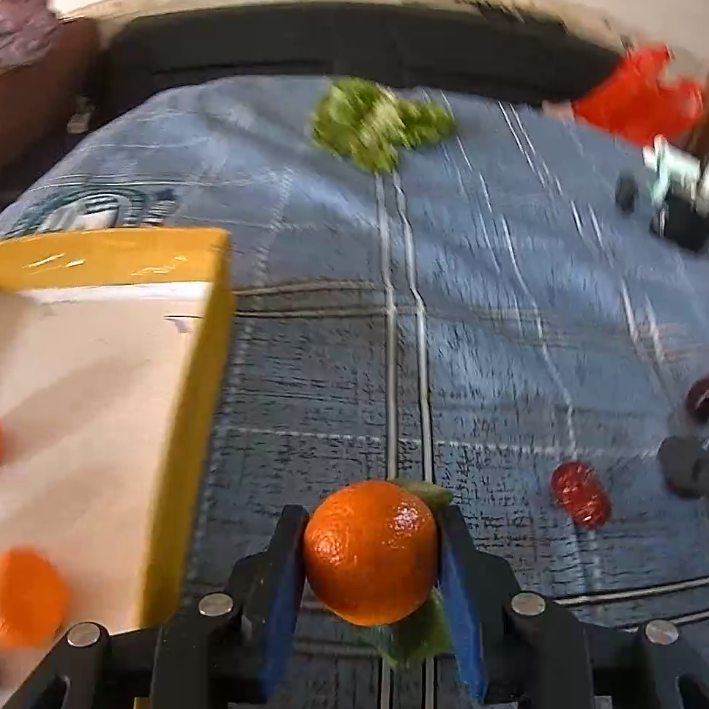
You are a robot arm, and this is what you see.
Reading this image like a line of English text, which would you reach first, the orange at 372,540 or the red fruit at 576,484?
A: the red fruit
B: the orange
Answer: B
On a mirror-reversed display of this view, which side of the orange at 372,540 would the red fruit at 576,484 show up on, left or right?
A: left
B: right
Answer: A
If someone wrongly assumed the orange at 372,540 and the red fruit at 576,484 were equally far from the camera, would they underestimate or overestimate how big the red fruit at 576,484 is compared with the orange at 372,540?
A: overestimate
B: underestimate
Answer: B
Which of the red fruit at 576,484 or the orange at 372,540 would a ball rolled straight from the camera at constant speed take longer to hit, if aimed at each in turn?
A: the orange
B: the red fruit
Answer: B
